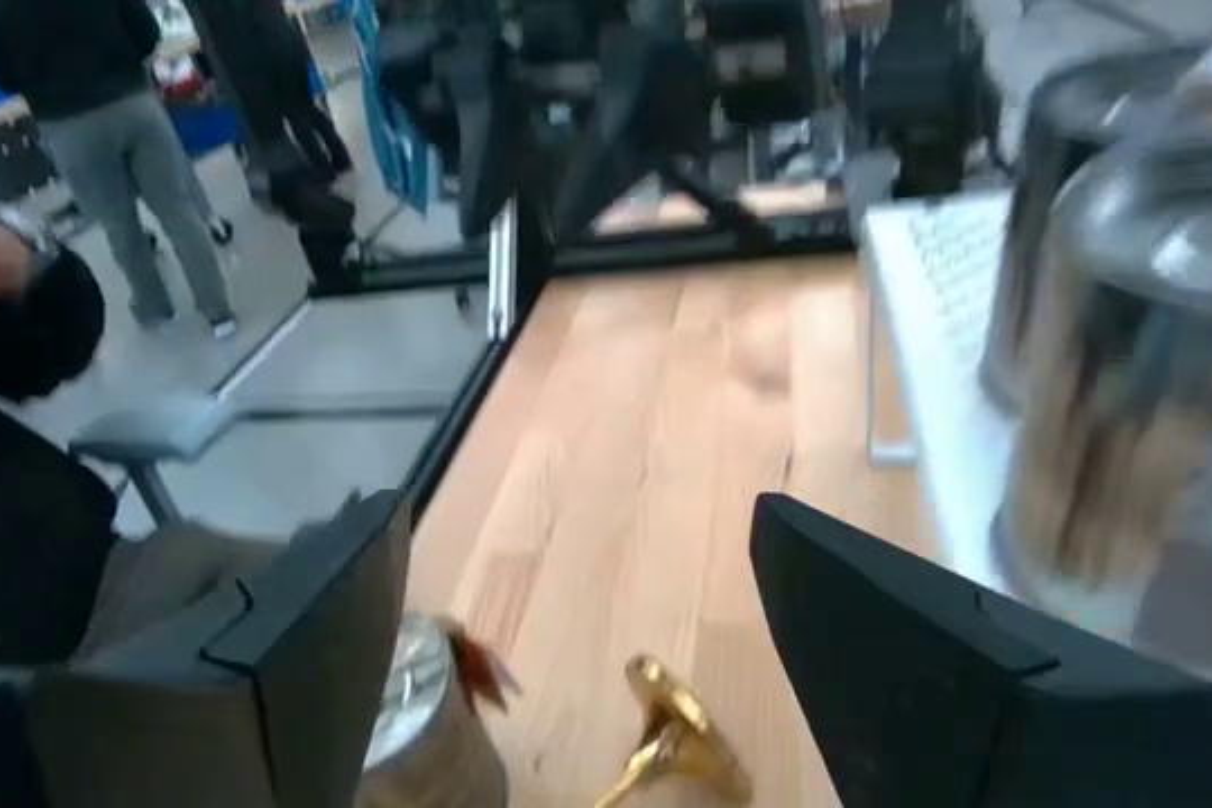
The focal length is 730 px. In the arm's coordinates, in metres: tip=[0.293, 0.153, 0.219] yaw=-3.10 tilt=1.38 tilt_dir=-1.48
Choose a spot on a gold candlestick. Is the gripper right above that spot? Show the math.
Gold candlestick: pixel (685, 748)
Where the gripper would land: below the image
Offset right in the image ≈ 0.004 m
Offset up in the image ≈ 0.084 m
Image right, in the arm's axes = (cos(yaw), sin(yaw)) = (cos(-3.10), sin(-3.10)) = (-0.999, -0.042)
Image up, in the arm's axes = (-sin(yaw), cos(yaw)) = (0.042, -0.999)
Move = offset right · image right + offset up · image up = 0.004 · (-0.999, -0.042) + 0.084 · (0.042, -0.999) = (0.000, -0.084) m
Target = tip + move = (0.293, 0.153) + (0.000, -0.084) = (0.293, 0.069) m
Length of the move = √(0.000² + (-0.084)²) = 0.084 m
Lined up (within 0.02 m)? 0.084 ≥ 0.02, so no
